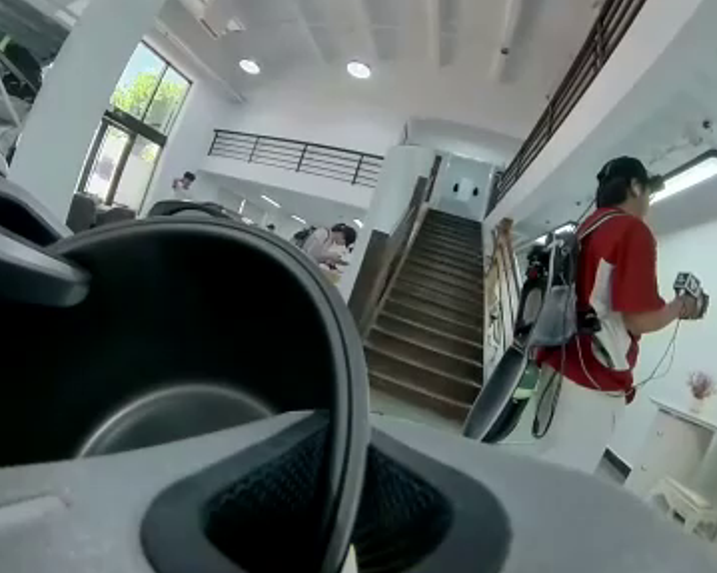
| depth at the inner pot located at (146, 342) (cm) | 16 |
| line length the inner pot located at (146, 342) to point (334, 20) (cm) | 633 |
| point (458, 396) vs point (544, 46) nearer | point (458, 396) |
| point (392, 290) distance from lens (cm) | 358 |
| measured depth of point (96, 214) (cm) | 232 |
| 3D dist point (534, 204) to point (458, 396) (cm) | 247 |
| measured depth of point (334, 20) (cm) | 427 |
